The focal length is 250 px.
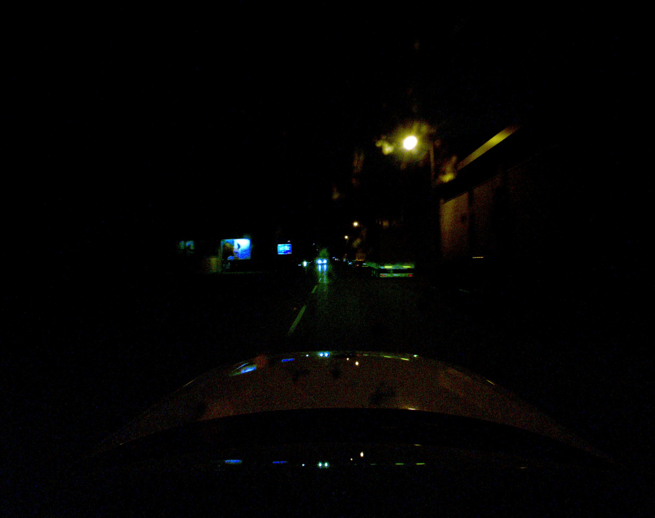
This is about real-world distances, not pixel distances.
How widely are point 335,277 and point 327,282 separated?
15.5 feet

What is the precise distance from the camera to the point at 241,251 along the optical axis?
31.8 m

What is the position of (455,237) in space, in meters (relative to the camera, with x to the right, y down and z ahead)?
(10.06, -1.63, 19.32)

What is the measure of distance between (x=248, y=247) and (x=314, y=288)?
2157cm

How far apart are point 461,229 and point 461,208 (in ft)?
5.08

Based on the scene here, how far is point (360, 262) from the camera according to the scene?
3579cm

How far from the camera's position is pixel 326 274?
80.3ft

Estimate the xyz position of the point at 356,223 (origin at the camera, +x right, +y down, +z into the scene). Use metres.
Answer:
(7.09, -8.38, 60.14)

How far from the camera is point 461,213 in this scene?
18.3 meters

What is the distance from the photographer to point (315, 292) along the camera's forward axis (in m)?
10.9

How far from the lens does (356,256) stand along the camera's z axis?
107 ft

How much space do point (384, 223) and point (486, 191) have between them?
29606mm

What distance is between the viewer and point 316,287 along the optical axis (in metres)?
13.0

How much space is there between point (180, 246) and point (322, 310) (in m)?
22.9

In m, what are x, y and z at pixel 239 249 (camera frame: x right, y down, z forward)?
(-11.17, -1.24, 31.80)

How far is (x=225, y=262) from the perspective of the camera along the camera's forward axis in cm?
3499

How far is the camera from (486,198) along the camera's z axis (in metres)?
15.2

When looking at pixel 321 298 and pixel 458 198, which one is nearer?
pixel 321 298

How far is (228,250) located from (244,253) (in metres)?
2.10
